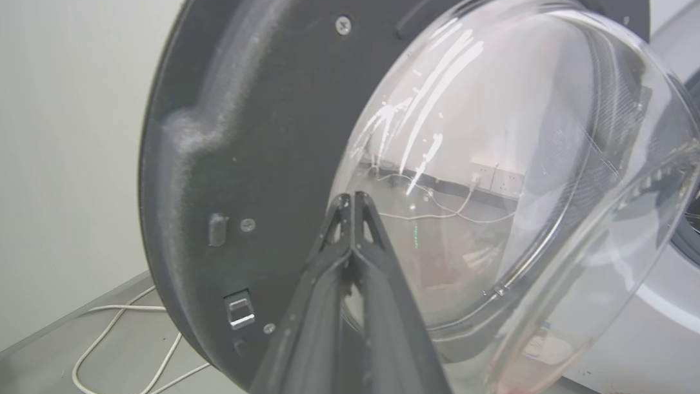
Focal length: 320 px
distance from camera to the surface at (664, 30), in millimeters?
Answer: 314
how far away is the surface at (684, 11) from the surface at (144, 302)
Measure in millimeters.
Answer: 1162
Is the camera closer to the surface at (624, 326) than to the surface at (684, 11)?
Answer: No.
How far away from the viewer does the surface at (657, 348) sit, in millimeters?
Answer: 446
i need the depth for the surface at (48, 368)
Measure in millimeters.
Answer: 693
What's the distance to the surface at (636, 373) from the camera position, in millimeters?
Answer: 482
